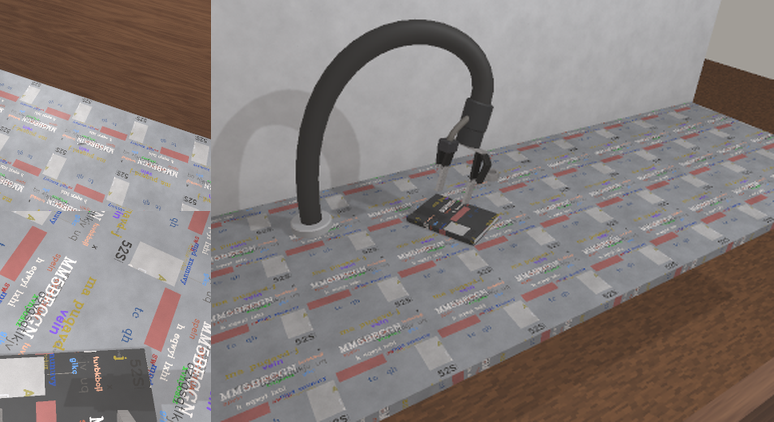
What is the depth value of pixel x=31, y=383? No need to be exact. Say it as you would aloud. One hundred fifty-seven millimetres.
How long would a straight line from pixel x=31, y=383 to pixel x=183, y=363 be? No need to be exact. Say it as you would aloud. One hundred sixty-three millimetres.
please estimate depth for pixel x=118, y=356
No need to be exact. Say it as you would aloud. One hundred eighty-nine millimetres.
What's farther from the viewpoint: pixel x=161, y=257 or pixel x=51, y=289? Pixel x=161, y=257.
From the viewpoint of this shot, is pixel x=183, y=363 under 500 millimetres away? Yes.
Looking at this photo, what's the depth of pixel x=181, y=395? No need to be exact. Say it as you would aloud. Two hundred five millimetres.
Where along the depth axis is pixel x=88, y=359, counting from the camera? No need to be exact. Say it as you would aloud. One hundred eighty millimetres.
